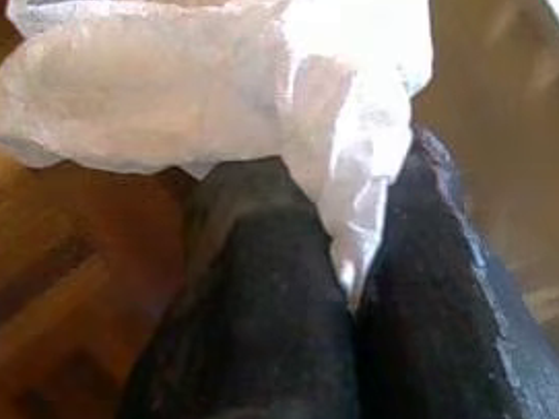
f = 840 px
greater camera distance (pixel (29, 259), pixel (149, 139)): pixel (29, 259)
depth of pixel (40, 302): 64.5 centimetres
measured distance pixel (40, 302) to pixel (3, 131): 57.7 centimetres
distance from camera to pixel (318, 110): 7.2 centimetres
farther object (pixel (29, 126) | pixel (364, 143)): pixel (29, 126)
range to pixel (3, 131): 9.4 centimetres
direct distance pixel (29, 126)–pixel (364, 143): 4.2 centimetres
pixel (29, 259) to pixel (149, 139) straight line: 58.9 centimetres
